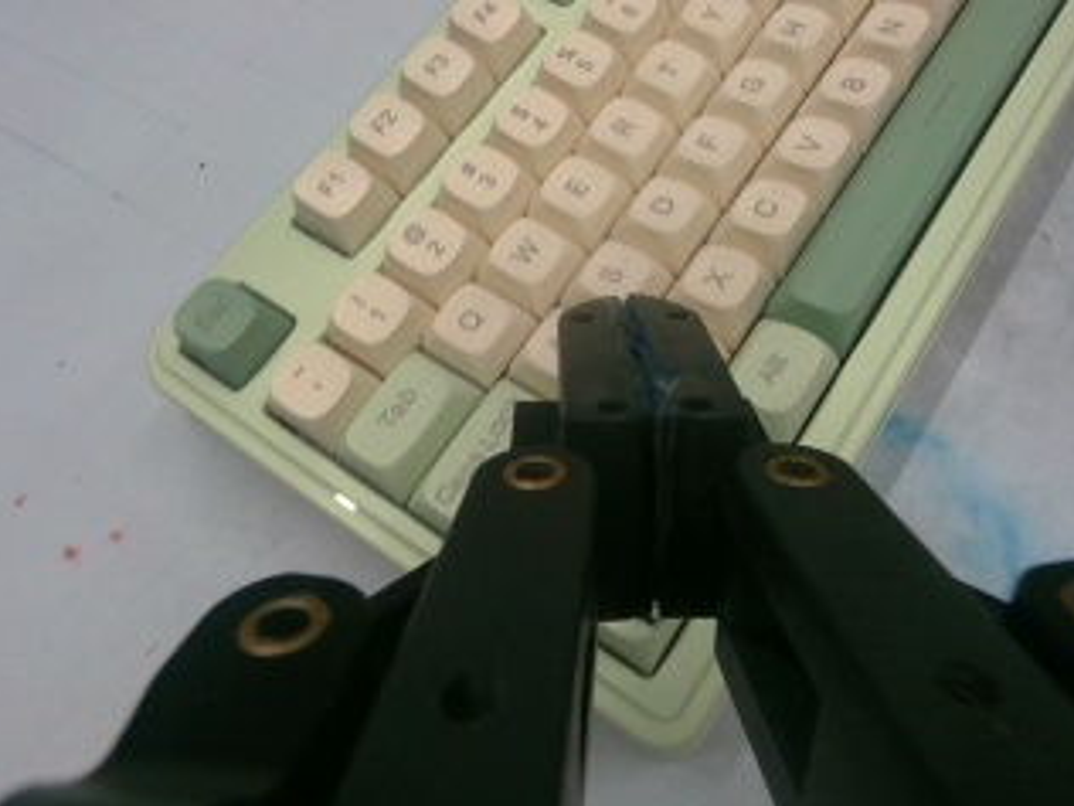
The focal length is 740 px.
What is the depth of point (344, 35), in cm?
23.8
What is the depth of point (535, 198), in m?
0.16
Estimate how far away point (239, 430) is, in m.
0.15
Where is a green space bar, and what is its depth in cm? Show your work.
Position in the image: (851, 256)
Endpoints: (879, 136), (951, 181)
Apparent size = √((951 - 879)² + (181 - 136)²) = 85 px
True size ≈ 1.7 cm
Distance = focal length × true size / apparent size = 740 × 1.7 / 85 = 14.8 cm
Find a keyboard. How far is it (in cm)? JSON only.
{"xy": [735, 158], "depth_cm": 15.7}
